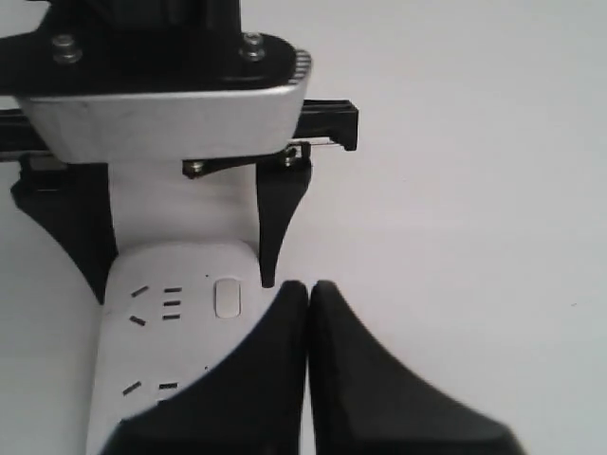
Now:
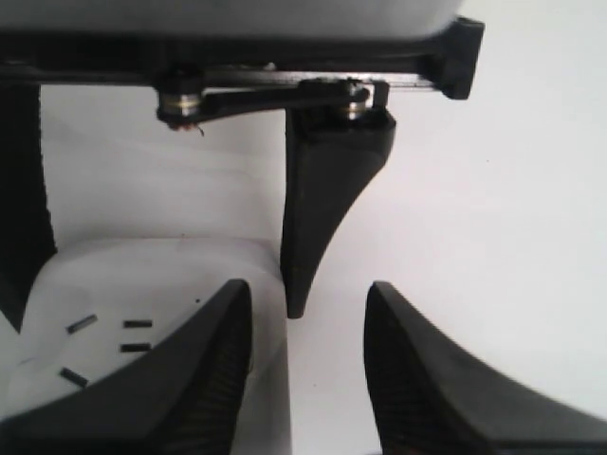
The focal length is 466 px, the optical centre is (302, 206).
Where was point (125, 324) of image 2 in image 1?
[165, 290]
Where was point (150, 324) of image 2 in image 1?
[180, 290]
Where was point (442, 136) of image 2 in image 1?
[374, 165]
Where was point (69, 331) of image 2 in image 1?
[133, 296]
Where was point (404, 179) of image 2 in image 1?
[347, 196]
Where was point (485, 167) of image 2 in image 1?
[404, 185]
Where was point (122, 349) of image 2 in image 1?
[164, 304]
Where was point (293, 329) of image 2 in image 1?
[270, 298]
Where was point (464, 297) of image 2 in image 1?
[386, 274]
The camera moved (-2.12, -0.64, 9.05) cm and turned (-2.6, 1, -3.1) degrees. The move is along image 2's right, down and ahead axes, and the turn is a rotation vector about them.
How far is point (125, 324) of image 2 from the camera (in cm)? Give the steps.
Same point in image 1: (165, 290)
Lens distortion: small
Without the rotation = (165, 290) rotated by (2.6, -1, 3.1) degrees = (153, 261)
Parallax in y = 261 − 324 = -63 px
Pixels from centre = 261 − 206 = 55 px
Depth = (focal length × move down − pixels from centre × move ahead) ÷ parallax = (466 × (-0.64) − 55 × 9.05) ÷ (-63) = (-298.24 − 497.75) ÷ (-63) = -795.99 ÷ (-63) = 12.6 cm
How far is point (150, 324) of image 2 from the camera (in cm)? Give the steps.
Same point in image 1: (180, 290)
Lens distortion: small
Without the rotation = (180, 290) rotated by (2.6, -1, 3.1) degrees = (168, 262)
Parallax in y = 262 − 324 = -62 px
Pixels from centre = 262 − 206 = 56 px
Depth = (focal length × move down − pixels from centre × move ahead) ÷ parallax = (466 × (-0.64) − 56 × 9.05) ÷ (-62) = (-298.24 − 506.8) ÷ (-62) = -805.04 ÷ (-62) = 13.0 cm
